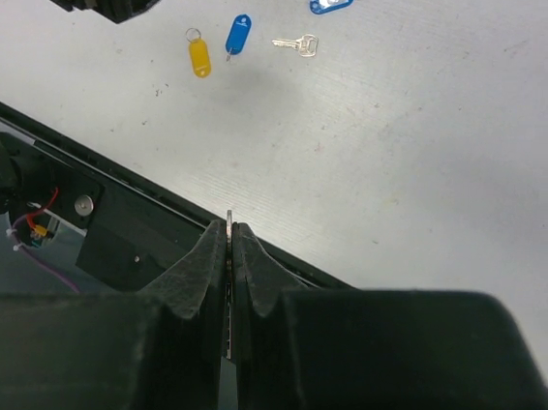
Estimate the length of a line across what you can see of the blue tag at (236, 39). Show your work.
Actual size ≈ 5.0 cm
Opposite edges: (231, 55), (245, 15)
Size in pixels = √((245 - 231)² + (55 - 15)²) = 42 px
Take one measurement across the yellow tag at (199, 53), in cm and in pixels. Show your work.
Actual size ≈ 4.8 cm
Opposite edges: (196, 39), (204, 76)
Size in pixels = √((204 - 196)² + (76 - 39)²) = 38 px
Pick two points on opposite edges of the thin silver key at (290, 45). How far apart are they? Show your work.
Actual size ≈ 4.7 cm
Opposite edges: (276, 45), (317, 45)
Size in pixels = 317 - 276 = 41 px
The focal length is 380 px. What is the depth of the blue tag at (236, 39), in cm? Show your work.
Depth = focal length · actual size / size in pixels = 380 · 5.0 / 42 = 45.2 cm
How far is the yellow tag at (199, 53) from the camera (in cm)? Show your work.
Depth = focal length · actual size / size in pixels = 380 · 4.8 / 38 = 48.0 cm
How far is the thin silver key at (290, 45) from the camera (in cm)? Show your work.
Depth = focal length · actual size / size in pixels = 380 · 4.7 / 41 = 43.6 cm
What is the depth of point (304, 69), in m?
0.436
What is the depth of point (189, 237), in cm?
48.5
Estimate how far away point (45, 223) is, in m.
0.542
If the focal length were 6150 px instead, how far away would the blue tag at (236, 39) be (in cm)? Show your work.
Depth = focal length · actual size / size in pixels = 6150 · 5.0 / 42 = 732.1 cm
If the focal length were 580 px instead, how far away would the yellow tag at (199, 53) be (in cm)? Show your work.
Depth = focal length · actual size / size in pixels = 580 · 4.8 / 38 = 73.3 cm
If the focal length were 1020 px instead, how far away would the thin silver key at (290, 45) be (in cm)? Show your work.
Depth = focal length · actual size / size in pixels = 1020 · 4.7 / 41 = 116.9 cm
